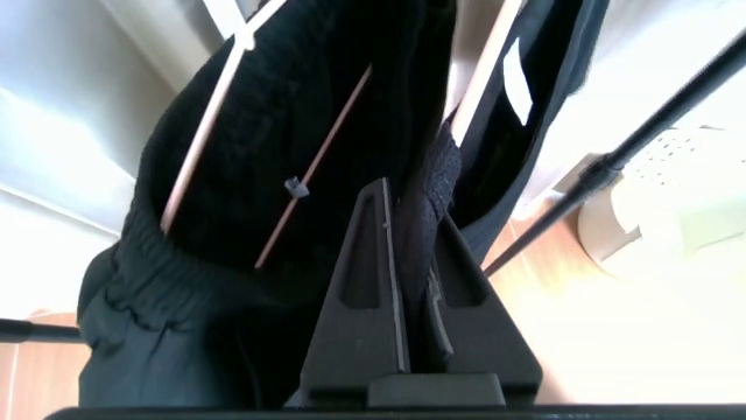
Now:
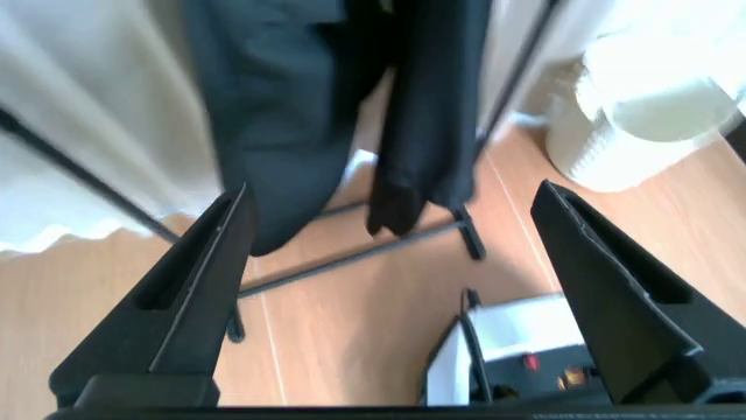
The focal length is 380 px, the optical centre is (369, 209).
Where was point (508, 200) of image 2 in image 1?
[533, 288]
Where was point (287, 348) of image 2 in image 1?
out of view
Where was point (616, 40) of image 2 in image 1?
[657, 151]
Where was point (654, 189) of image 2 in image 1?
[697, 287]
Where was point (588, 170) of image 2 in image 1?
[621, 269]
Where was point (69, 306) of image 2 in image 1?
hidden
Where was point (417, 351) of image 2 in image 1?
out of view
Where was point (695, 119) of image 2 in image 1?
out of view
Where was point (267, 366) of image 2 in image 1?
out of view
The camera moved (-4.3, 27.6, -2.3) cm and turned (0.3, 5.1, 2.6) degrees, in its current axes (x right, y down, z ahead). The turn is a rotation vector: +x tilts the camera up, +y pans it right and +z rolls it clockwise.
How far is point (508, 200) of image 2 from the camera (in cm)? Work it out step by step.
In image 1: (533, 288)
Lens distortion: small
With the camera's turn undone = (533, 288) rotated by (-0.3, -5.1, -2.6) degrees = (498, 281)
Parallax in y = 281 − 200 = 81 px
Pixels from centre = 281 − 209 = 72 px
Depth = (focal length × move down − pixels from centre × move ahead) ÷ parallax = (380 × 27.6 − 72 × (-2.3)) ÷ 81 = (10488 − (-165.6)) ÷ 81 = 10653.6 ÷ 81 = 131.5 cm
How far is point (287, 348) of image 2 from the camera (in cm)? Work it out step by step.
In image 1: out of view, so can't triangulate
Depth ≈ 107.2 cm
